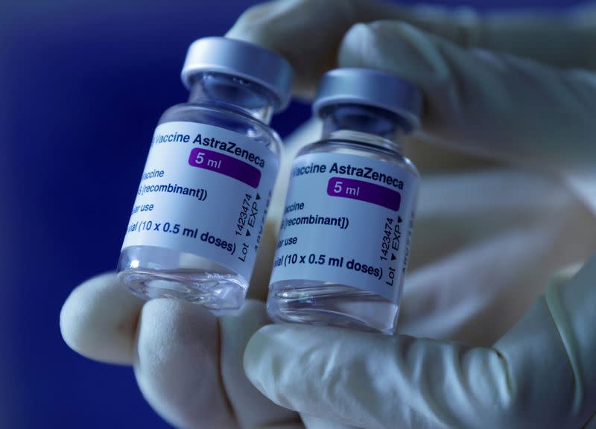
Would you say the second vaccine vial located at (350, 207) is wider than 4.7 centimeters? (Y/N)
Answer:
N
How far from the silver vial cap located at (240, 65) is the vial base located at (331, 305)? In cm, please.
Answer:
5
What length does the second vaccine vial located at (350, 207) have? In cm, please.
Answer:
5
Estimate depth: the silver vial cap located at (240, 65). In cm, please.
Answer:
19
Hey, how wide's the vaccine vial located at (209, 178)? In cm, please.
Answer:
2
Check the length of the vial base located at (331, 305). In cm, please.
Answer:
2
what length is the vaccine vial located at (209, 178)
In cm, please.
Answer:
5
